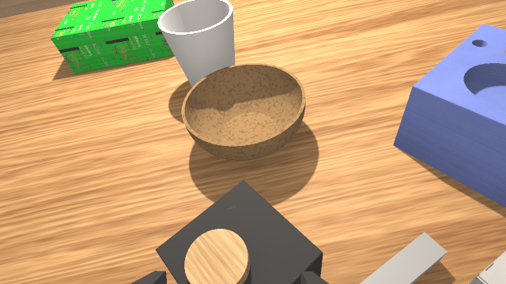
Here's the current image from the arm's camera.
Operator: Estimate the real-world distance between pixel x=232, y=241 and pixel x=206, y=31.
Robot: 0.194 metres
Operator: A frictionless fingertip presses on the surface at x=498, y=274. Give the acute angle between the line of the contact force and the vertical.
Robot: 0°
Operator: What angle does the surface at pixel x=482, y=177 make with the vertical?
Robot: 0°
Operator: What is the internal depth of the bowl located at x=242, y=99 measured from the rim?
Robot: 0.042 metres
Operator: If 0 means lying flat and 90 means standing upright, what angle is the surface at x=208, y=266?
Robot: 0°
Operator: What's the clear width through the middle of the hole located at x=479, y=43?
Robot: 0.011 metres
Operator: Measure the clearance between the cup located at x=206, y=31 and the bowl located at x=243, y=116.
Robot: 0.014 metres
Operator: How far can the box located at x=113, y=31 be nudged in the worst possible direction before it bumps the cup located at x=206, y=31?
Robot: 0.053 metres
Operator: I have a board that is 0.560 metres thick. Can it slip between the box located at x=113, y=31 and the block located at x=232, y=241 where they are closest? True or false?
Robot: false
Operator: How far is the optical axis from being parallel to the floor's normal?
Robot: 42°
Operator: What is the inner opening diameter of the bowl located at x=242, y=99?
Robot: 0.102 metres
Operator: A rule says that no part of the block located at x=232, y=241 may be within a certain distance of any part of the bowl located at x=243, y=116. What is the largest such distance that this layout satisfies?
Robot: 0.035 metres
